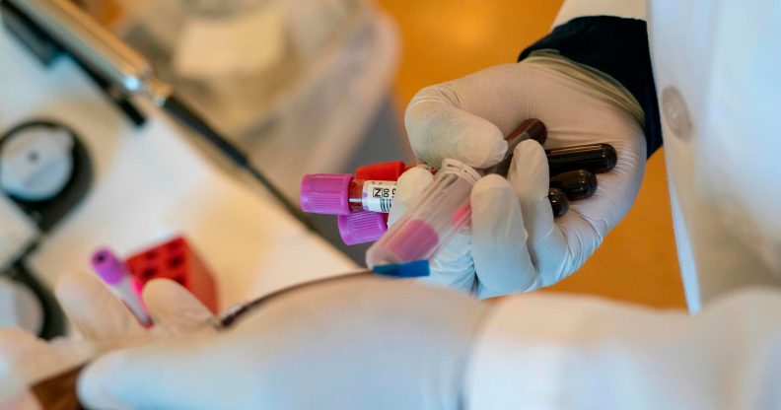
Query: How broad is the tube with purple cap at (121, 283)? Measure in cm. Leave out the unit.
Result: 1.4
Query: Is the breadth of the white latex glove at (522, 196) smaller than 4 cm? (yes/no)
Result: no
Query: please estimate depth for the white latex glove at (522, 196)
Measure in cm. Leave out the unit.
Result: 29.9
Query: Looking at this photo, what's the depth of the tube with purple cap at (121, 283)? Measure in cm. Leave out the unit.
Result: 38.5
